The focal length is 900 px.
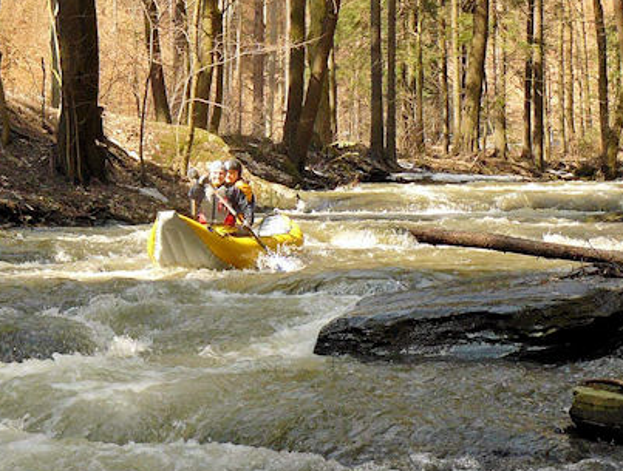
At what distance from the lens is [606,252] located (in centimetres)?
763

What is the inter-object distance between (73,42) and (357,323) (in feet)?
34.6

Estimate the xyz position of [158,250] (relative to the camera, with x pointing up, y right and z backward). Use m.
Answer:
(-0.17, -1.68, -9.85)

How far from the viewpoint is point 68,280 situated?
29.4ft

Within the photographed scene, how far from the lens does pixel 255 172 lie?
19.3 metres

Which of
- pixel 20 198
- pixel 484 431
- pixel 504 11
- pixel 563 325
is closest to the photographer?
pixel 484 431

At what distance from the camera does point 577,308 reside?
6.51 metres

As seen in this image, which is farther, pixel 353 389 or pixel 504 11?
pixel 504 11

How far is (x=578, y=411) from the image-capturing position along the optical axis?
15.8ft

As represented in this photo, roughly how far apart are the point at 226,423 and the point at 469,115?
25631mm

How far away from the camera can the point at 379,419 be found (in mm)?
5089

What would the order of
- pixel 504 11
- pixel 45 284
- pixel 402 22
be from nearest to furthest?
pixel 45 284 < pixel 504 11 < pixel 402 22

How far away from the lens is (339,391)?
18.5 ft

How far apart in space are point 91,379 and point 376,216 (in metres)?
10.8

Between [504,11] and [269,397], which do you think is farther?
[504,11]

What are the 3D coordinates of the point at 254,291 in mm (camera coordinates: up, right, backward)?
(-550, -566, -8892)

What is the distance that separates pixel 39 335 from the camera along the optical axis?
22.6ft

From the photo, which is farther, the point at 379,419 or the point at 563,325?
the point at 563,325

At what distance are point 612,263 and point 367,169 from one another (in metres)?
17.8

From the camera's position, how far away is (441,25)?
36837 millimetres

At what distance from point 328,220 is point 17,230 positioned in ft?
18.5

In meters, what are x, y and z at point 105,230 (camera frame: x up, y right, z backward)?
(0.07, -3.09, -13.43)

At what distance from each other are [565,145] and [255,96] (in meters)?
16.3
